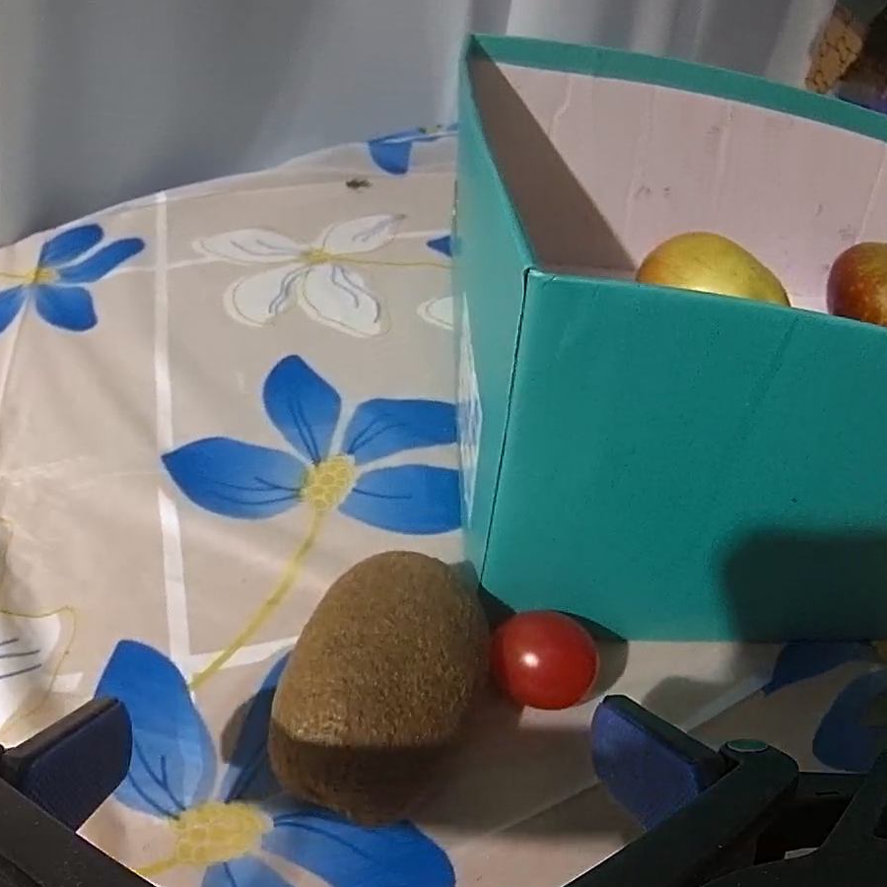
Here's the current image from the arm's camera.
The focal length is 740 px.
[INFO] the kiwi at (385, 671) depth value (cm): 15.3
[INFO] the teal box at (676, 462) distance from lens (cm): 14.1
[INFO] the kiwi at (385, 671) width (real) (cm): 4.0
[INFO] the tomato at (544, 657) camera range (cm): 17.3
